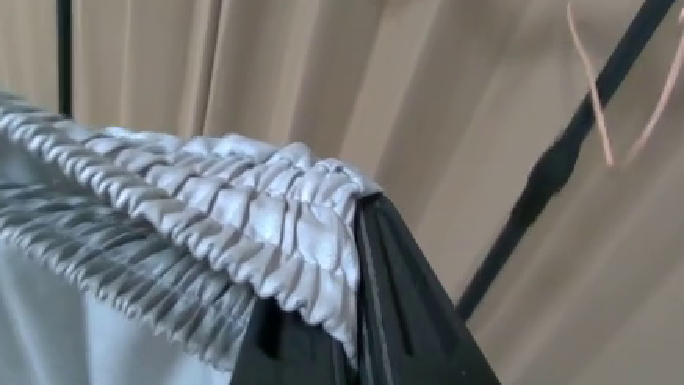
<question>ok so the point at [160, 16] and the point at [603, 197], which one is further away from the camera in this shot</question>
<answer>The point at [160, 16], by depth.</answer>
<question>Length of the straight line joining the point at [501, 55] and the point at [482, 85]?</question>
<answer>Roughly 4.8 cm in a straight line.</answer>
<question>How far into the scene is the point at [482, 85], counting from the camera?</question>
<answer>Roughly 76.7 cm.</answer>
<question>Could you estimate how far the point at [542, 296] is from the camera?</question>
<answer>Its depth is about 88.1 cm.</answer>
<question>From the point at [160, 16], how far is the point at [457, 61]?</question>
<answer>I get 53.1 cm.</answer>
